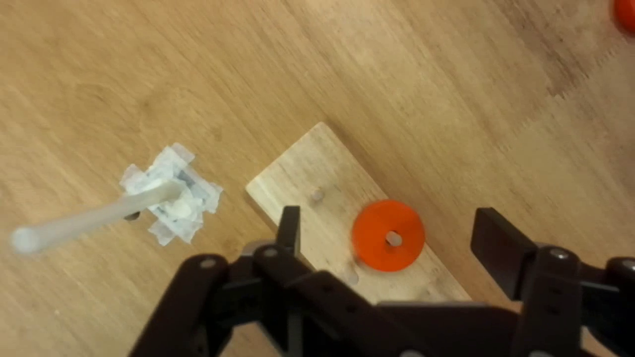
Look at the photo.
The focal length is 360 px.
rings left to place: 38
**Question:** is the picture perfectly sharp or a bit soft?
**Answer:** it's a bit soft and slightly blurry.

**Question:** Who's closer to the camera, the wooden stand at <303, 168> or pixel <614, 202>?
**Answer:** The wooden stand at <303, 168>

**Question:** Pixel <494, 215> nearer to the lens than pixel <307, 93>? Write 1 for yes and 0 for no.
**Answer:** 1

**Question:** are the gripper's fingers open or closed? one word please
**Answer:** open

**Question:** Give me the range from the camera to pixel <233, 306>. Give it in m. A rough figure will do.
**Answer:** ~0.11 meters

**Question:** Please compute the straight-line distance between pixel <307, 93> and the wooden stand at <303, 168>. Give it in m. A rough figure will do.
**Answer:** ~0.04 meters

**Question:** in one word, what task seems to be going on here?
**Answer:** stacking

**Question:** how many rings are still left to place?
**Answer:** 38 rings

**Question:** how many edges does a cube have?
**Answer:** a cube has twelve edges.

